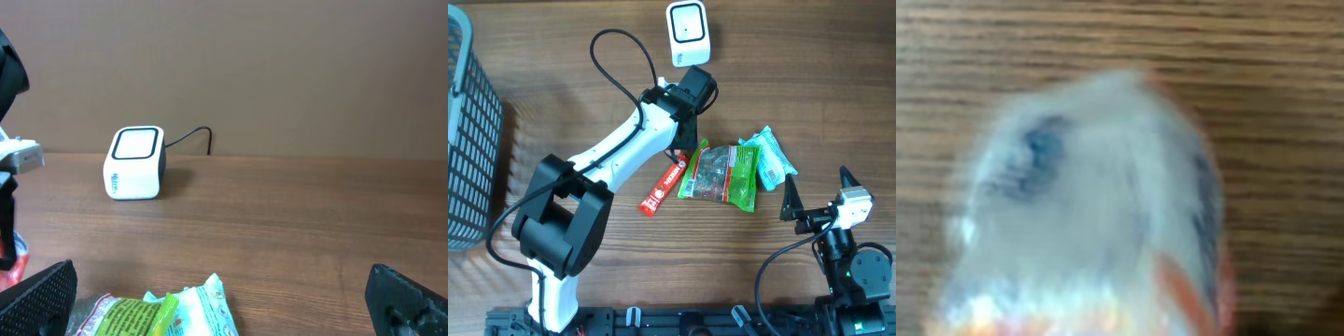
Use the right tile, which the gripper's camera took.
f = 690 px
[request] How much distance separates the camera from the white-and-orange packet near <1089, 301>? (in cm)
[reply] About 7.0 centimeters
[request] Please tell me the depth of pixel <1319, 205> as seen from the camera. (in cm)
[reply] About 14.1 centimeters
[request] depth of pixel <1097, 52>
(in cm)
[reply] About 13.7 centimeters
